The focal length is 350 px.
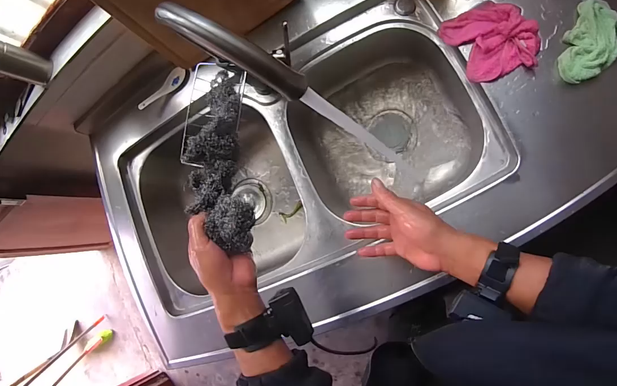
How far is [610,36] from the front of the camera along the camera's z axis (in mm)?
382

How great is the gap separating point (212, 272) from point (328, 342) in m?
1.16

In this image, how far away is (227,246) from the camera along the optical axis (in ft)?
1.33

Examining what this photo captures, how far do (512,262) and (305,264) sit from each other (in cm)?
34.9

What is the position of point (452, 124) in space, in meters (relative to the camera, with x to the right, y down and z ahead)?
(0.292, -0.135, 0.653)

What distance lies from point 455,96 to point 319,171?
315mm

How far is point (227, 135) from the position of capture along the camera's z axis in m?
0.43

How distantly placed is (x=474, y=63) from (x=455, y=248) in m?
0.30

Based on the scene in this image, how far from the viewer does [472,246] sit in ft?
1.16

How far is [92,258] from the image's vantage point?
1.90 meters

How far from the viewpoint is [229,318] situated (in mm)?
387

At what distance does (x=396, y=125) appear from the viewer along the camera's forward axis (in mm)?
691

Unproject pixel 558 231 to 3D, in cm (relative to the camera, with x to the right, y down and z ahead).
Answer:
(118.1, 22.0, 133.9)

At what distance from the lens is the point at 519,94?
45.8cm

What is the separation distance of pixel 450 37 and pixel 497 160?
0.22m

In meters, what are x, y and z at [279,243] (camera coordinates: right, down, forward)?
(-0.066, 0.117, 0.790)

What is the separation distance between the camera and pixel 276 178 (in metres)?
0.81
